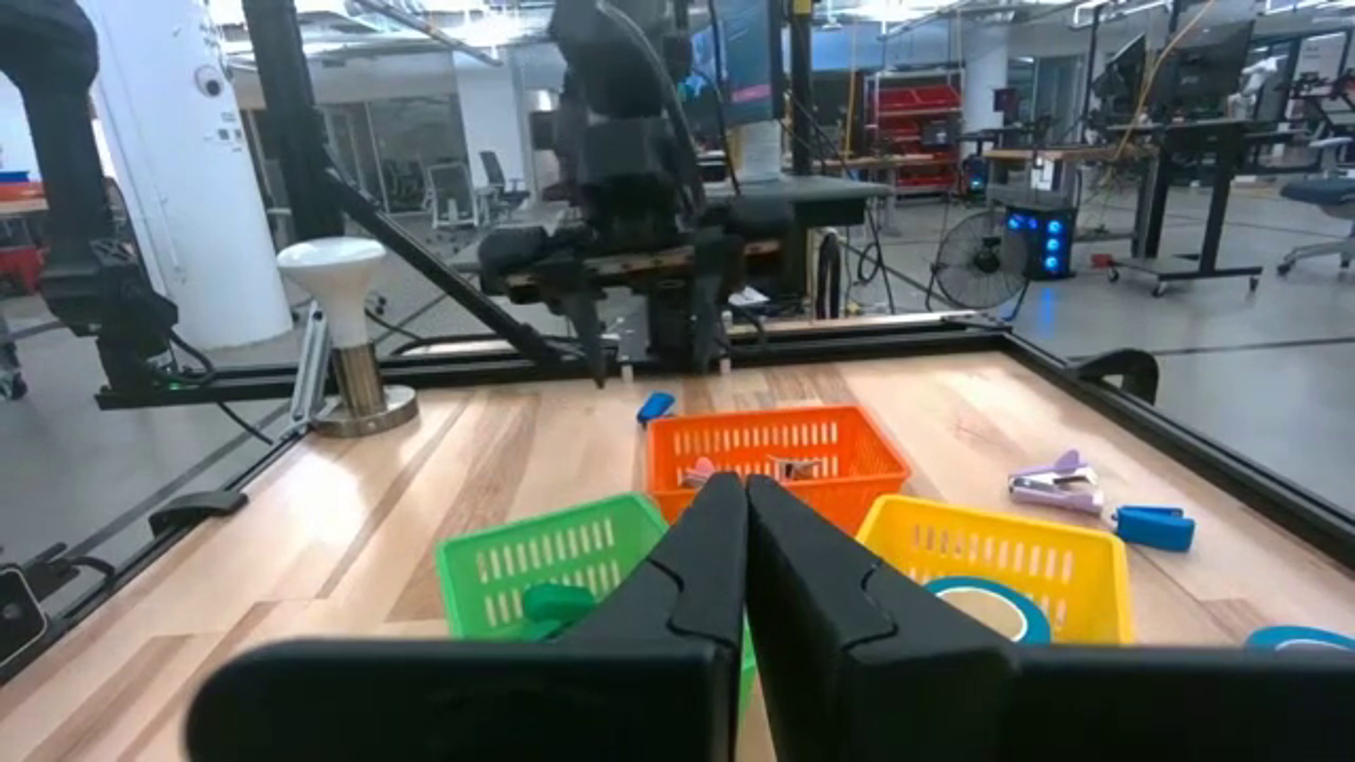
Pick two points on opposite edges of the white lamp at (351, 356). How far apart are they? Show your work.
True span ≈ 18.1 cm
Edge pixels: (327, 239), (367, 432)
Apparent span = √((367 - 327)² + (432 - 239)²) = 197 px
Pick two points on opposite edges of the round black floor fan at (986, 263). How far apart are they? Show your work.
True span ≈ 46.5 cm
Edge pixels: (936, 256), (1024, 269)
Apparent span = √((1024 - 936)² + (269 - 256)²) = 89 px
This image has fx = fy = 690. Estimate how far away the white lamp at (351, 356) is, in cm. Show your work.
Distance = focal length · true span / apparent span = 690 · 18.1 / 197 = 63.4 cm
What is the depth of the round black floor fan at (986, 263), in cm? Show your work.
Distance = focal length · true span / apparent span = 690 · 46.5 / 89 = 360.5 cm
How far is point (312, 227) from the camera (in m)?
0.683
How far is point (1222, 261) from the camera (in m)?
3.638
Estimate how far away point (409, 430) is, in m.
0.652
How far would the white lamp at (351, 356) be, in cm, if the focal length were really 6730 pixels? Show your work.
Distance = focal length · true span / apparent span = 6730 · 18.1 / 197 = 618.3 cm
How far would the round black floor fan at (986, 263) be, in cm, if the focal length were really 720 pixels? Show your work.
Distance = focal length · true span / apparent span = 720 · 46.5 / 89 = 376.2 cm
